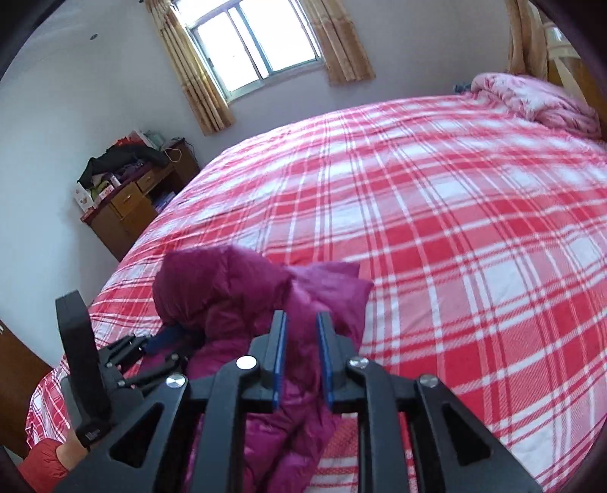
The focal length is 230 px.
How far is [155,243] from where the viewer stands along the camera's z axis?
1.768 ft

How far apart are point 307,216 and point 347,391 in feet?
1.023

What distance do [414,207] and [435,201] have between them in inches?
1.30

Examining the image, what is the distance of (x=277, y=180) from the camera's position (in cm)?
51.3

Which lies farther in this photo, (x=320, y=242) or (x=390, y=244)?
(x=320, y=242)

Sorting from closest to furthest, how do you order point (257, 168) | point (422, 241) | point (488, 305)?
point (488, 305) → point (422, 241) → point (257, 168)

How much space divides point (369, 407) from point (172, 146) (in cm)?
240.5

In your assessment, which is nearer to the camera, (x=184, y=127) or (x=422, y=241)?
(x=422, y=241)

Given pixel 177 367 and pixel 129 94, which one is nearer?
pixel 177 367

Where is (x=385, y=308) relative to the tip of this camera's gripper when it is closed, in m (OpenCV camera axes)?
(0.083, 0.009, 0.080)

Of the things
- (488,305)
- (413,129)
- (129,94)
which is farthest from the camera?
(129,94)

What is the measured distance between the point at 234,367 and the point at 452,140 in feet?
1.887

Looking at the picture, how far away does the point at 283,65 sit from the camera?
1.481m

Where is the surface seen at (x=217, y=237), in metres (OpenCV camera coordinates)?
(-0.151, -0.042, 0.429)

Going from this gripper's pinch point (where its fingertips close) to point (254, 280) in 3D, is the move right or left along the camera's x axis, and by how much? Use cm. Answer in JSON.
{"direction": "left", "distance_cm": 3.3}

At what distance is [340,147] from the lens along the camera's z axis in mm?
541

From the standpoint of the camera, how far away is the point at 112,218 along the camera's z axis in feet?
4.281

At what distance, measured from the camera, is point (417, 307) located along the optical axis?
0.194m

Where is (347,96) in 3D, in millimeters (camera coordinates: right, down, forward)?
(411, -1321, 1531)

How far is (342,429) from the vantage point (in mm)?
146

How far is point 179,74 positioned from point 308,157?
6.356 feet

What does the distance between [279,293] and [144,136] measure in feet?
8.241

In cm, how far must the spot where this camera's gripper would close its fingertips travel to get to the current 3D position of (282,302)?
5.0

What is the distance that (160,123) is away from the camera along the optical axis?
72.04 inches

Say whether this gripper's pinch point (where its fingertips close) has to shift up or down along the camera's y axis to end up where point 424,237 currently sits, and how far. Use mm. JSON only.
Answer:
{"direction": "up", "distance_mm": 63}

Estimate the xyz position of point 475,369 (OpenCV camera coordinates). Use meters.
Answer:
(0.142, 0.088, 0.131)

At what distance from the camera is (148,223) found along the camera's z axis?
60.76 inches
